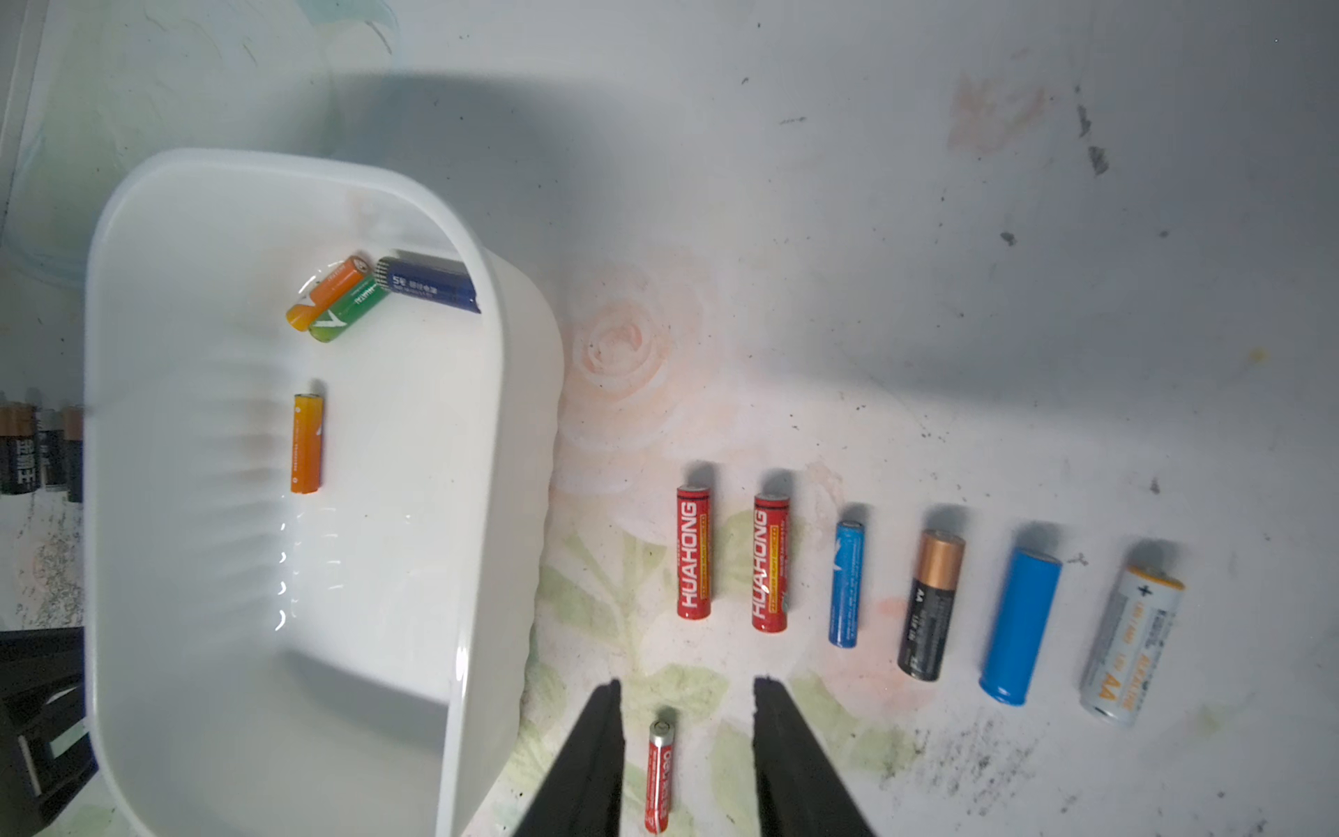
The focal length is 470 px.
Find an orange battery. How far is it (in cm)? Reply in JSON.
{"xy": [356, 268], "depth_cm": 20.3}
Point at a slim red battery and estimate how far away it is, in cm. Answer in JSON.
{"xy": [662, 730], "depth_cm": 19.6}
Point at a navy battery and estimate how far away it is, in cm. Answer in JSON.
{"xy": [429, 283], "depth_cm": 19.2}
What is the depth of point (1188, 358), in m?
0.152
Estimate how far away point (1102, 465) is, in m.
0.159
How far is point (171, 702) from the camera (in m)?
0.199
